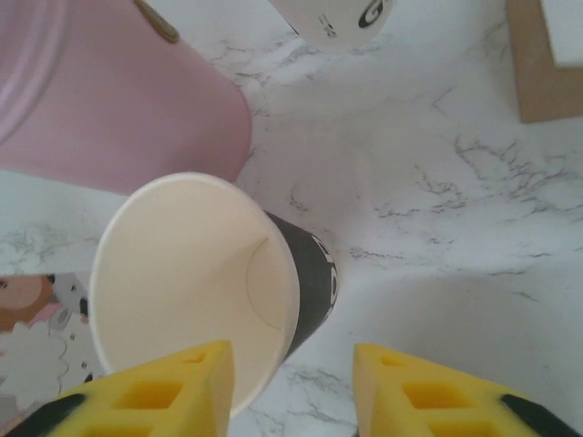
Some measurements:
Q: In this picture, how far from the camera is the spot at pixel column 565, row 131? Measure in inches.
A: 7.1 inches
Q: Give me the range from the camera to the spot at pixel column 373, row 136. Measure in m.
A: 0.217 metres
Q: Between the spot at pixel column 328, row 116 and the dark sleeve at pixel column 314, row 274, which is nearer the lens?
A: the dark sleeve at pixel column 314, row 274
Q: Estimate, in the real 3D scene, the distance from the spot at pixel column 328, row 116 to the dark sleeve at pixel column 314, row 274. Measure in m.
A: 0.116 metres
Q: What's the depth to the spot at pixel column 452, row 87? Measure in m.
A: 0.202 metres
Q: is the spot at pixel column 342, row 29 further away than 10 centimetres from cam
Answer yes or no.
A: yes
